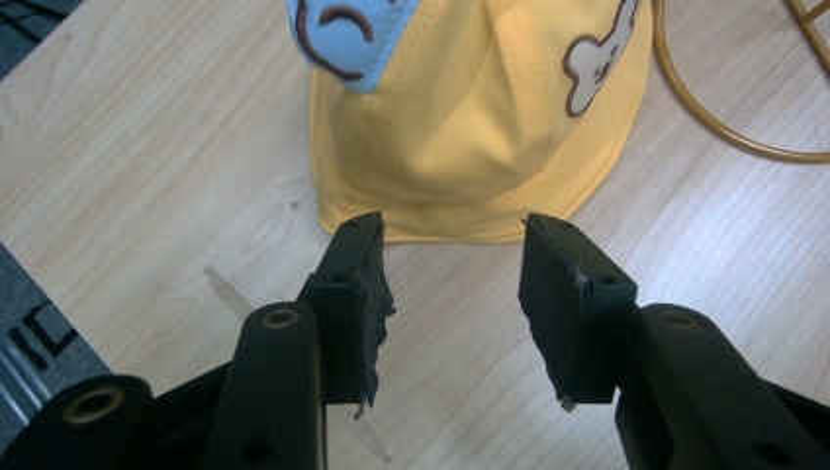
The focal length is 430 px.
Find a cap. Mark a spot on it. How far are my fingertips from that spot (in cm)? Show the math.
Where the fingertips would meet: pixel (453, 259), depth ≈ 11.2 cm
Cap: pixel (476, 93), depth ≈ 16.4 cm
Ahead = object depth - fingertip depth = 16.4 - 11.2 = 5.2 cm
Right of the fingertips ≈ 1.4 cm
Down from the fingertips ≈ -6.1 cm
Distance = √(ahead² + right² + down²) = √(5.2² + 1.4² + (-6.1)²) = 8.1 cm
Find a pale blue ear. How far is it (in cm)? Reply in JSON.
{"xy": [347, 36], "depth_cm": 13.4}
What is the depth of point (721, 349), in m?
0.06
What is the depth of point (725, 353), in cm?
6.2
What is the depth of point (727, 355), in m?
0.06
